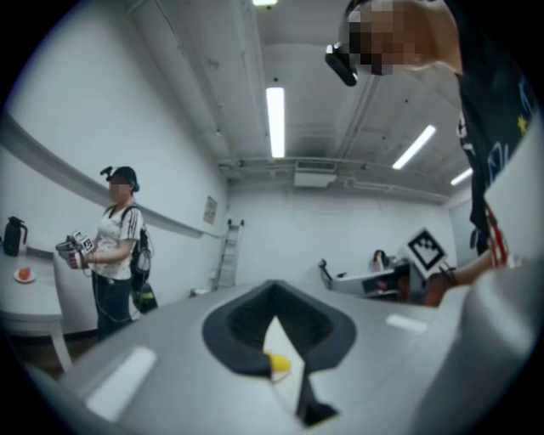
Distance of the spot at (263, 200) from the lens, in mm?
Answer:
Looks like 3207 mm.
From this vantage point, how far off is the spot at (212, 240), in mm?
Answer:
It's 2682 mm away.
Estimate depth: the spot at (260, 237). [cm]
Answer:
Close to 293.4 cm.
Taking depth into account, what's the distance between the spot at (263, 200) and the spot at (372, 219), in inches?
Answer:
About 117.2 in, straight-line.
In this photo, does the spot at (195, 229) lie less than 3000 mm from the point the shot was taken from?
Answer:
yes
